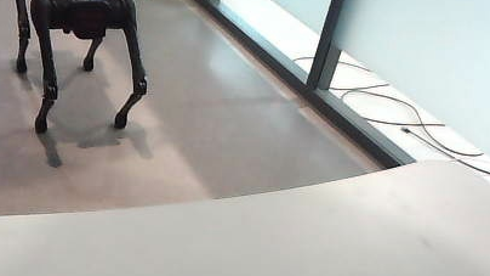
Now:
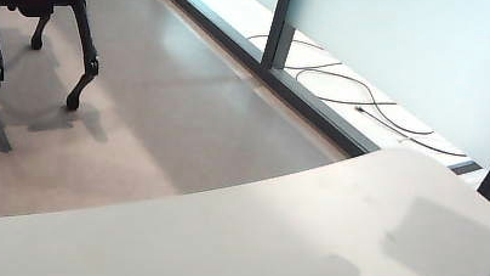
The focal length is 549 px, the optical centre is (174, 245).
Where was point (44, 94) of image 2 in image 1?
[94, 113]
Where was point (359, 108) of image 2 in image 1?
[406, 129]
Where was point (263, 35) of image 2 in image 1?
[309, 57]
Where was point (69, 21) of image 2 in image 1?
[120, 43]
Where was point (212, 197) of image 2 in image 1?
[253, 201]
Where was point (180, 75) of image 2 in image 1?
[225, 96]
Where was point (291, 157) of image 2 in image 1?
[335, 176]
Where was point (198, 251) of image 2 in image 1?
[237, 249]
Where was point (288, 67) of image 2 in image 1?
[333, 88]
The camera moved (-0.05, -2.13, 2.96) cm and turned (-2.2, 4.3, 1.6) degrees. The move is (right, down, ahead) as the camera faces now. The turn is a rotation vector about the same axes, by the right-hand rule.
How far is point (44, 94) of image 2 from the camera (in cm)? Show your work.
Same point in image 1: (94, 113)
Lens distortion: small
Without the rotation = (94, 113) rotated by (2.2, -4.3, -1.6) degrees = (46, 91)
Shift in y = 91 - 94 = -3 px, too small to triangulate
Estimated depth ~ 200.0 cm
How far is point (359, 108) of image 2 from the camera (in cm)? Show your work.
Same point in image 1: (406, 129)
Lens distortion: small
Without the rotation = (406, 129) rotated by (2.2, -4.3, -1.6) degrees = (357, 105)
Shift in y = 105 - 108 = -3 px, too small to triangulate
Estimated depth ~ 223.1 cm
